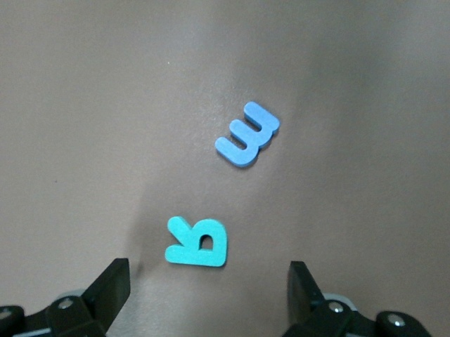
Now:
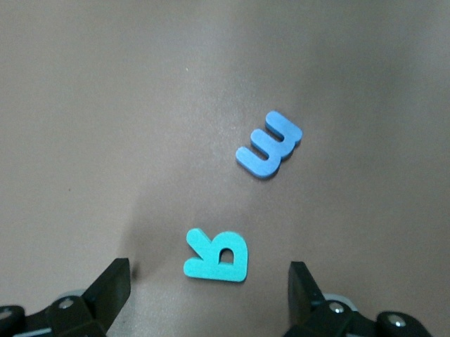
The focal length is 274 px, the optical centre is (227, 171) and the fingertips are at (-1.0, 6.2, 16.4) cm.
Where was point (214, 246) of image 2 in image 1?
[194, 232]
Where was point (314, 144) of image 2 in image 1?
[292, 134]
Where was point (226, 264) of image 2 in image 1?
[206, 250]
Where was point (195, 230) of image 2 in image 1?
[177, 218]
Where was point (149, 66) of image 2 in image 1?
[132, 60]
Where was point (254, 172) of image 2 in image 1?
[232, 161]
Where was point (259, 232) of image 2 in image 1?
[238, 219]
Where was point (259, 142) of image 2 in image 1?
[237, 132]
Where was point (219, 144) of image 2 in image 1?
[199, 134]
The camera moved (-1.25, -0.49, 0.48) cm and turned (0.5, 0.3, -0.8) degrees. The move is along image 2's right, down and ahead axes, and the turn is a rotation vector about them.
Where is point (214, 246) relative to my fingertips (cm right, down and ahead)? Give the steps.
Match in image 1: (194, 232)
Lens distortion: small
With the camera's turn undone = (194, 232) rotated by (-0.5, -0.3, 0.8) degrees = (192, 234)
Shift in x = 192 - 214 = -22 px
Pixels from centre = 192 - 227 = -35 px
Depth = (focal length * move right - pixels from centre * move ahead) / shift = (274 * (-1.25) - (-35) * 0.48) / (-22) = (-342.5 - (-16.8)) / (-22) = -325.7 / (-22) = 14.8 cm
Right of the camera = (x - centre x) * depth / focal length = (214 - 227) * 14.8 / 274 = -0.7 cm
Down from the camera = (y - centre y) * depth / focal length = (246 - 171) * 14.8 / 274 = 4.1 cm
Offset = (right, down, depth) - fingertips = (-0.7, 4.1, 14.8) - (-1.0, 6.2, 16.4) = (0.3, -2.1, -1.6) cm
Between the fingers? no
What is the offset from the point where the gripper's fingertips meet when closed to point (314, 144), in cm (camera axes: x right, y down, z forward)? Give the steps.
Match in image 1: (292, 134)
Lens distortion: small
With the camera's turn undone = (292, 134) rotated by (-0.5, -0.3, 0.8) degrees = (291, 137)
Shift in x = 291 - 314 = -23 px
Pixels from centre = 291 - 227 = 64 px
Depth = (focal length * move right - pixels from centre * move ahead) / shift = (274 * (-1.25) - 64 * 0.48) / (-23) = (-342.5 - 30.72) / (-23) = -373.22 / (-23) = 16.2 cm
Right of the camera = (x - centre x) * depth / focal length = (314 - 227) * 16.2 / 274 = 5.1 cm
Down from the camera = (y - centre y) * depth / focal length = (144 - 171) * 16.2 / 274 = -1.6 cm
Offset = (right, down, depth) - fingertips = (5.1, -1.6, 16.2) - (-1.0, 6.2, 16.4) = (6.1, -7.8, -0.2) cm
Between the fingers? no
